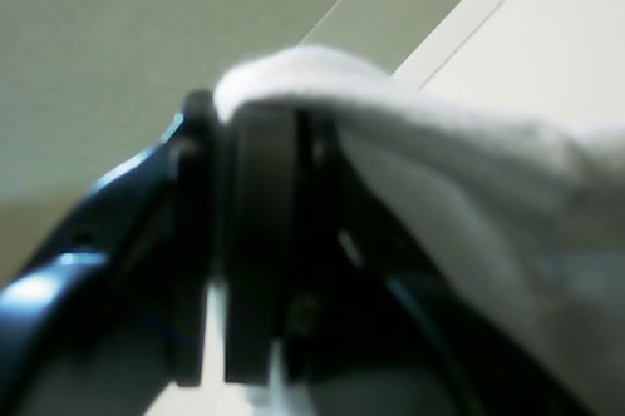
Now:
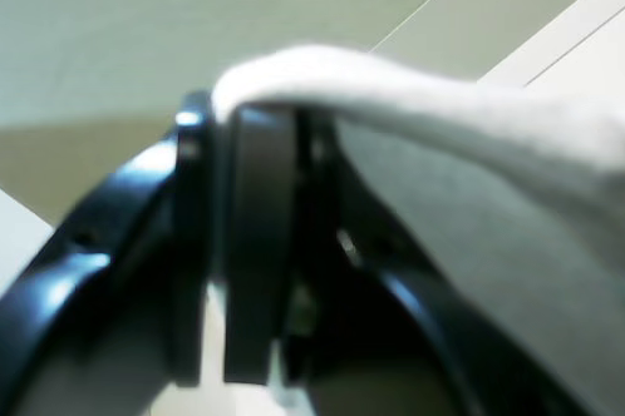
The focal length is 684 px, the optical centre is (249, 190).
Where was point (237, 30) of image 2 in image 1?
[103, 108]
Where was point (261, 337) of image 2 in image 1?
on the gripper
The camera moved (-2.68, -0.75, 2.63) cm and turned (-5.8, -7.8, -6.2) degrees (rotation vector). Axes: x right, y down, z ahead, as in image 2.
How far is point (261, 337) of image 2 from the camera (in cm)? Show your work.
Match in image 1: it moves with the camera, so can't triangulate
Estimated depth ≈ 10.0 cm
